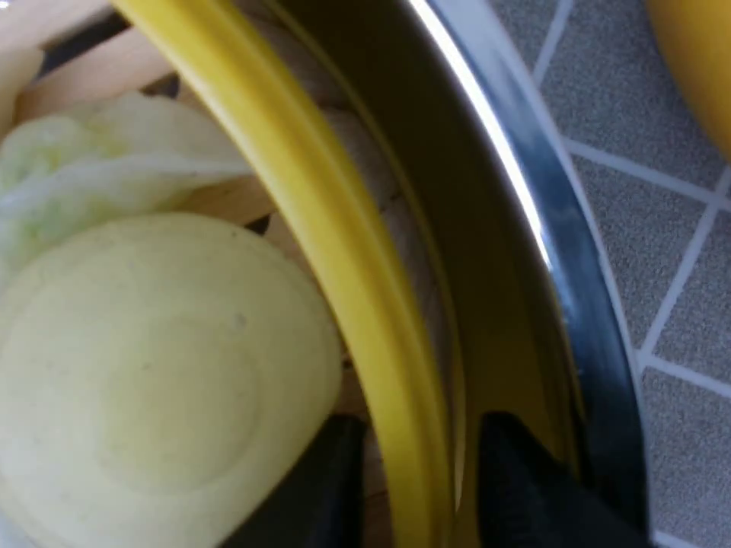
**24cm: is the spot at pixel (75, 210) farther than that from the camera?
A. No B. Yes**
A

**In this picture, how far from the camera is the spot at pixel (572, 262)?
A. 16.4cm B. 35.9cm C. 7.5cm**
C

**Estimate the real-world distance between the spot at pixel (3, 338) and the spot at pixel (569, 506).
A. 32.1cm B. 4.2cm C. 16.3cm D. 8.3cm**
D

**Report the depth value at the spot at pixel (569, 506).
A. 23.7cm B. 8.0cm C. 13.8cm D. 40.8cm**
B

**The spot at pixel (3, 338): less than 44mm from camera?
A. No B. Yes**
A

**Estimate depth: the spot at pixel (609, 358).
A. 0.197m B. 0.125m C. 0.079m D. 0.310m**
C

